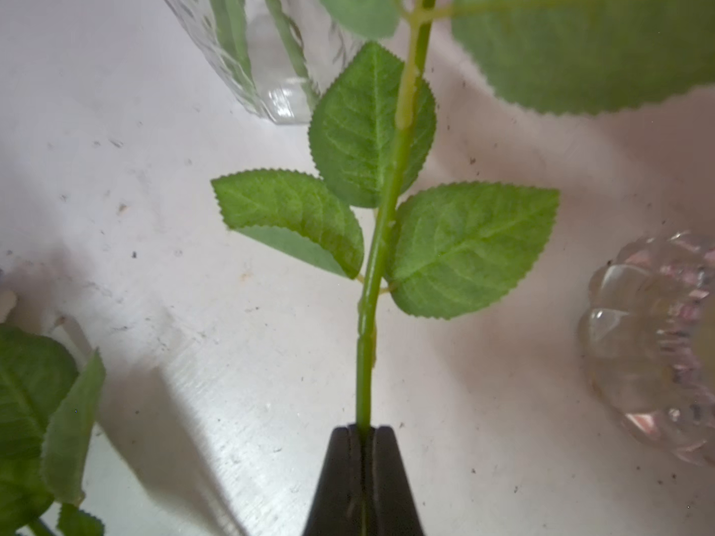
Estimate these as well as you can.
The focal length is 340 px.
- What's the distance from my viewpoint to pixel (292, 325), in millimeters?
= 169
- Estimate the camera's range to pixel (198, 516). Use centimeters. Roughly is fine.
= 16
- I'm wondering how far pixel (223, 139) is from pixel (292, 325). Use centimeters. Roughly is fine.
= 10
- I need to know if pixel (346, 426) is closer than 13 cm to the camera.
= yep
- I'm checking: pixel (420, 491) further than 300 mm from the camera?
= nope
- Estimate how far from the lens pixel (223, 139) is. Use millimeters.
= 183
